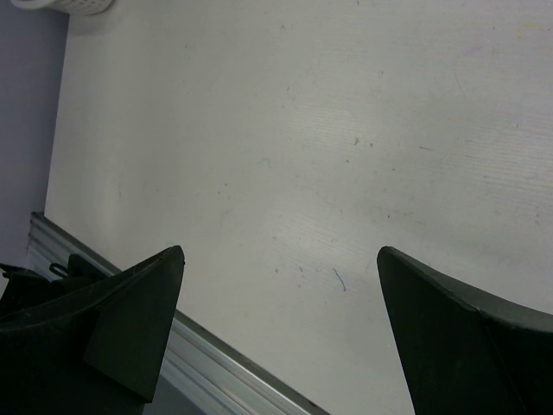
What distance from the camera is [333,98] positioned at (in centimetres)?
33.5

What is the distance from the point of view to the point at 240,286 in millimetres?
403

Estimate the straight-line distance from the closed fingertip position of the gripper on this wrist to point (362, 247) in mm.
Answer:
187

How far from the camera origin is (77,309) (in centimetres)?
7.9

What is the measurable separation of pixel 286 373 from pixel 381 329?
0.125 meters

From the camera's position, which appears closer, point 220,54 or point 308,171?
point 308,171

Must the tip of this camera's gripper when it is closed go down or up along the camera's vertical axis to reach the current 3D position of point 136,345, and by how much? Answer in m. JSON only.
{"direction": "down", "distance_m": 0.022}

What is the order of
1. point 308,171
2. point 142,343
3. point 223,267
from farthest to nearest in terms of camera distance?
1. point 223,267
2. point 308,171
3. point 142,343

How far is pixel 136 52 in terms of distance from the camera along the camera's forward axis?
517 millimetres

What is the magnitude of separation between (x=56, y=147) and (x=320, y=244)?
0.608 m

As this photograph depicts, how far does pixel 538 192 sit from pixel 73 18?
0.779 metres

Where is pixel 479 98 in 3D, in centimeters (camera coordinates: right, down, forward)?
(15.5, -9.1, 26.6)

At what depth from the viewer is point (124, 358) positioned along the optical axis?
0.095m

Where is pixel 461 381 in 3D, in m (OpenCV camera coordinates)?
(0.043, 0.041, 0.081)

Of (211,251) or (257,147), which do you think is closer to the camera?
(257,147)

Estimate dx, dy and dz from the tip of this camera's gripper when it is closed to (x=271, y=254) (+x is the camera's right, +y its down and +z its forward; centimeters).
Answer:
(-1.2, 2.8, 22.8)

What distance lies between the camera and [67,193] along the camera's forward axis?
2.110 ft

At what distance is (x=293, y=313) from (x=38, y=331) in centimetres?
31.8

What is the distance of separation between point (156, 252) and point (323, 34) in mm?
360

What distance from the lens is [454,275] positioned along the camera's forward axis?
0.907 feet

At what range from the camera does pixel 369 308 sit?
1.036 ft

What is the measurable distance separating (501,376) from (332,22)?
34.9cm

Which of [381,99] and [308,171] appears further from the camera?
[308,171]

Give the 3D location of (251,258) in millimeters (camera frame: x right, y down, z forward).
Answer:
(-36, 52, 393)

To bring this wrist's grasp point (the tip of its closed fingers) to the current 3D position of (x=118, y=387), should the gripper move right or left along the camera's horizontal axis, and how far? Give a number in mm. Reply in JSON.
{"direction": "left", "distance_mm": 44}

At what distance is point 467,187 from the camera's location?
0.887 ft

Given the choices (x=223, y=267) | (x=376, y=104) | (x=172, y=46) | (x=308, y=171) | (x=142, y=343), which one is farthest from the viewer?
(x=172, y=46)
